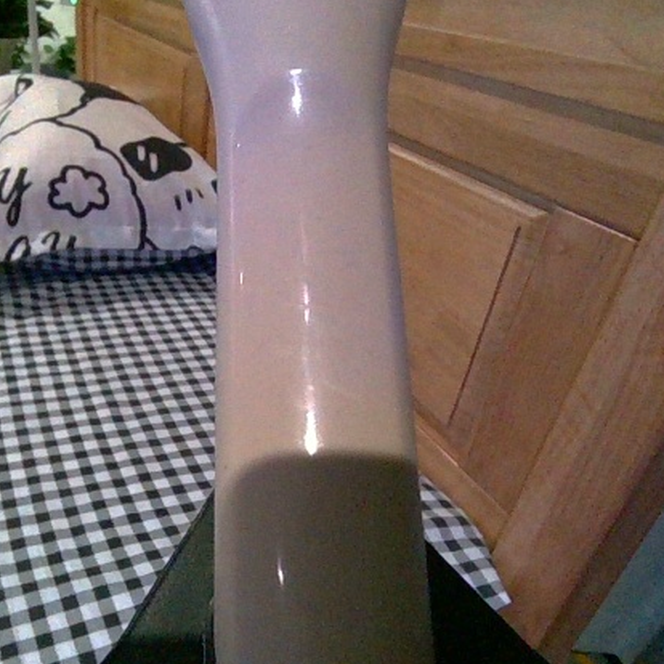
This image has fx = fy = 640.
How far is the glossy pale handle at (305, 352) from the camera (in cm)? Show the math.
True size ≈ 2.3 cm
Endpoints: (217, 355), (407, 349)
Apparent size = sqrt((407 - 217)^2 + (355 - 349)^2) = 190 px
Distance = focal length * true size / apparent size = 640 * 2.3 / 190 = 7.7 cm
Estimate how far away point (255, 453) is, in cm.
7.2
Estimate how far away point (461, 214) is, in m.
0.50
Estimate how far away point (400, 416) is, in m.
0.07
